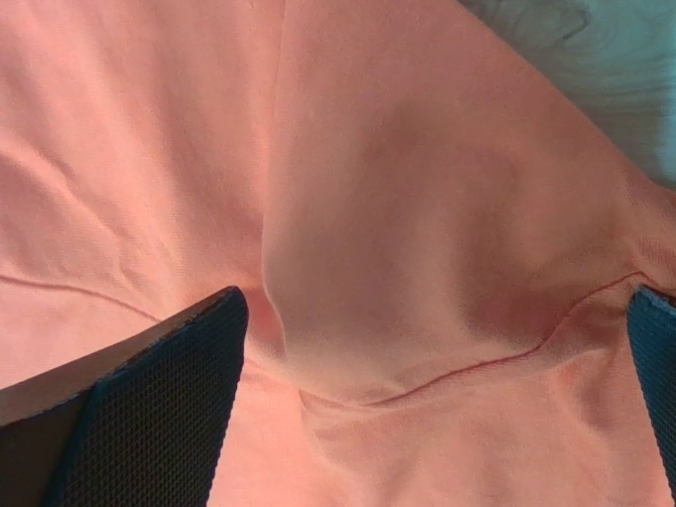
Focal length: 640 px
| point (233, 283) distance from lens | 17.9 cm |
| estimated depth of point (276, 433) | 20.4 cm |
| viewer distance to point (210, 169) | 16.9 cm |
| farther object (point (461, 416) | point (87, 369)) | point (461, 416) |
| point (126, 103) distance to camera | 17.2 cm |
